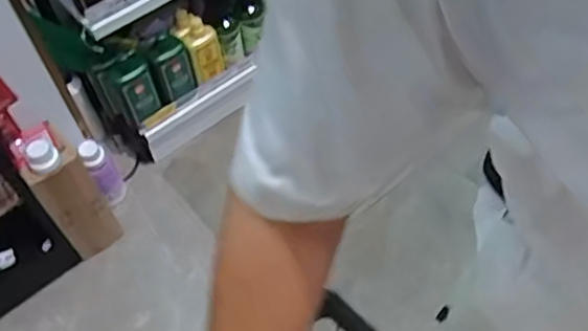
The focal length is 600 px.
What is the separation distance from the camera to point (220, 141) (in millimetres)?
1617

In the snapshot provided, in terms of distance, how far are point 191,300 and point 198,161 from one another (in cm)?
35.4

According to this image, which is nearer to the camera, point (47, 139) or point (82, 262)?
point (47, 139)

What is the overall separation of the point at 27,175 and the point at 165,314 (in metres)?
0.449

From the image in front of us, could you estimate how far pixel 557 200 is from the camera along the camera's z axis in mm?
394

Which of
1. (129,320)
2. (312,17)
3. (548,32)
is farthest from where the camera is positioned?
(129,320)

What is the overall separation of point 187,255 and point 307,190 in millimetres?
1189

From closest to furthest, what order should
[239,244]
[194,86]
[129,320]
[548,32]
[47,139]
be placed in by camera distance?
[548,32]
[239,244]
[47,139]
[129,320]
[194,86]

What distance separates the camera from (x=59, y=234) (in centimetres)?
143.6

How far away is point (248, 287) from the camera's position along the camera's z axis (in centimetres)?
36.6

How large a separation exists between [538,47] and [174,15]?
55.80 inches

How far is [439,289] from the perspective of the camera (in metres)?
1.411

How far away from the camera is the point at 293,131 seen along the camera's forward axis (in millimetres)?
319

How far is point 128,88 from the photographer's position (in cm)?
148.9

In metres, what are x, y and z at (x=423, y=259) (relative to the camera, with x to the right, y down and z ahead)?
(0.305, 0.221, 1.417)

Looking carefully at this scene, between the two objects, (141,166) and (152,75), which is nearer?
(152,75)

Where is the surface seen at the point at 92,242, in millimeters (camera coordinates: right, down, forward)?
(-503, 192, 1498)

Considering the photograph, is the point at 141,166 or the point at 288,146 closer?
the point at 288,146

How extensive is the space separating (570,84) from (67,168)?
120.4 cm

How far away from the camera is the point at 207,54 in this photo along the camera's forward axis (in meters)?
1.579

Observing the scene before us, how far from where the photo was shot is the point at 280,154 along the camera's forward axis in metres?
0.336

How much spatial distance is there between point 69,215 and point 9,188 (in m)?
0.140

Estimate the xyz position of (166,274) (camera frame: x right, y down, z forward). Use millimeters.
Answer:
(-309, 266, 1458)
